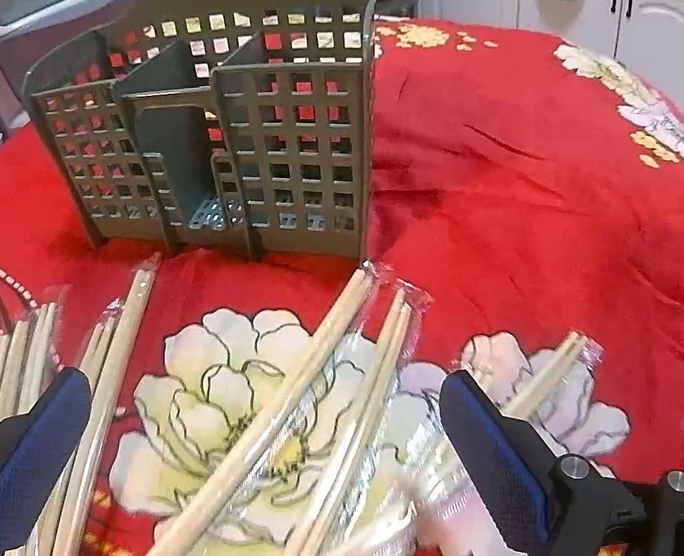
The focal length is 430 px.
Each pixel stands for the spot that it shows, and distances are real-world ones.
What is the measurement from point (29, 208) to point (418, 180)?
0.291 metres

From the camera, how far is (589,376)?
0.571 feet

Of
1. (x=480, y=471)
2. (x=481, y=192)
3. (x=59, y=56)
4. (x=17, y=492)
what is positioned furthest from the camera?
(x=481, y=192)

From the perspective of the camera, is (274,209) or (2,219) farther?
(2,219)

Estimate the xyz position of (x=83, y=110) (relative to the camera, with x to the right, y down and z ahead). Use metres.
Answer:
(-0.128, -0.085, 0.178)

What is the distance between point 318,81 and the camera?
0.162 metres

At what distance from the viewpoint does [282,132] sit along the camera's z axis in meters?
0.182

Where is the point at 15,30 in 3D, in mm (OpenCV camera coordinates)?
(-465, -369, 423)

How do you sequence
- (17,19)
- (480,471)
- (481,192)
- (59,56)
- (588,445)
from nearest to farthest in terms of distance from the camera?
(480,471) < (588,445) < (59,56) < (481,192) < (17,19)

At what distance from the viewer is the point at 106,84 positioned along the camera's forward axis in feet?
0.543

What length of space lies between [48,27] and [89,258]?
54.6cm

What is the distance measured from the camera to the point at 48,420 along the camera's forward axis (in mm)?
77

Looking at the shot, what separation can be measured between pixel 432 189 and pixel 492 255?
0.060 meters

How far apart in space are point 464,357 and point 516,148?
178 mm

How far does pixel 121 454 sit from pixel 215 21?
23.3 cm

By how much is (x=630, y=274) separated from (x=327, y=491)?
19.7 centimetres

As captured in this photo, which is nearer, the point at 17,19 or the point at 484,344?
the point at 484,344

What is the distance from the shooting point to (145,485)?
0.472 ft

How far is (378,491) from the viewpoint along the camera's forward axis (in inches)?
5.88

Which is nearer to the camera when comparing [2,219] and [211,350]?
[211,350]

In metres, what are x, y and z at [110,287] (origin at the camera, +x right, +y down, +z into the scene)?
(-0.129, 0.006, 0.217)

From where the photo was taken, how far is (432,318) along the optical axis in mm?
203

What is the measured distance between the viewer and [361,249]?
0.225m
